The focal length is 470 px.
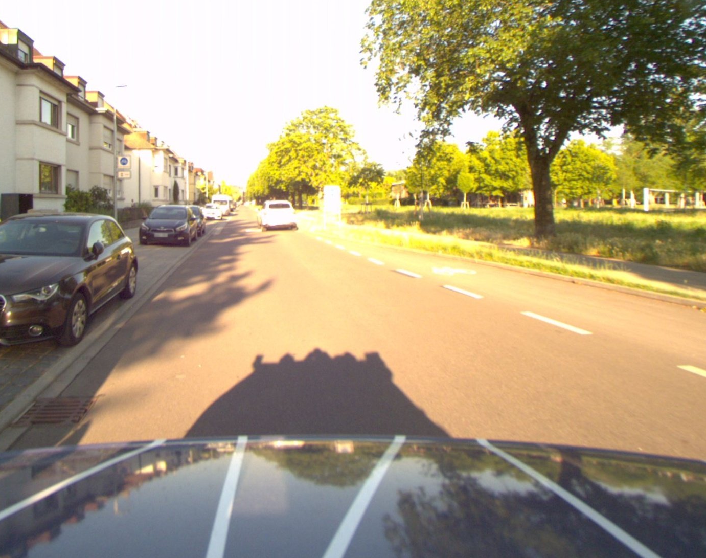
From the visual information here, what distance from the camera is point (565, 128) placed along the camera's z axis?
43.6ft

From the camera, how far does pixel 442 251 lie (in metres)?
13.5

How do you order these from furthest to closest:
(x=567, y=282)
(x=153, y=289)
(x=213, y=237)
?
(x=213, y=237) > (x=567, y=282) > (x=153, y=289)

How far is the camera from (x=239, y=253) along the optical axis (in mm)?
14529

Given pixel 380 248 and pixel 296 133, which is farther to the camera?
pixel 296 133

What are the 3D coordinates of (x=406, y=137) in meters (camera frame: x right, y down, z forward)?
(2.62, -7.29, 24.54)

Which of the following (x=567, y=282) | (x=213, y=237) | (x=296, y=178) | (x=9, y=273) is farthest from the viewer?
(x=296, y=178)

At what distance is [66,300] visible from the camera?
4460mm

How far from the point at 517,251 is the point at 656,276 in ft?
14.8

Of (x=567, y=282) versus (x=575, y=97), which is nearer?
(x=567, y=282)

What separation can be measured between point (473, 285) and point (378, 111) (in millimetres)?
6473

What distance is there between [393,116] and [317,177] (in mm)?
40238

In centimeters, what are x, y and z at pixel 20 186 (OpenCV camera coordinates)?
(-1326, -350, 1592)

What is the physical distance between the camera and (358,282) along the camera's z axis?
997 centimetres

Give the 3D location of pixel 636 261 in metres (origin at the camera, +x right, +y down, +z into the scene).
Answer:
(5.80, -0.50, 11.72)

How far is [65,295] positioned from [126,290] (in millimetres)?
2397

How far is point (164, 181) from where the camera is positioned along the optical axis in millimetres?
44321

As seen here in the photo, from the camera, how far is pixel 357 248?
54.6ft

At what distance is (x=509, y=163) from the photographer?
65.8 metres

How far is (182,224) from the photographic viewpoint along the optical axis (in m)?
15.5

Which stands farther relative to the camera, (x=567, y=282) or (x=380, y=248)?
(x=380, y=248)

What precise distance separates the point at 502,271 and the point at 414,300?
11.3 feet

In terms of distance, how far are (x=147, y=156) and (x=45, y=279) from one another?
4292 cm
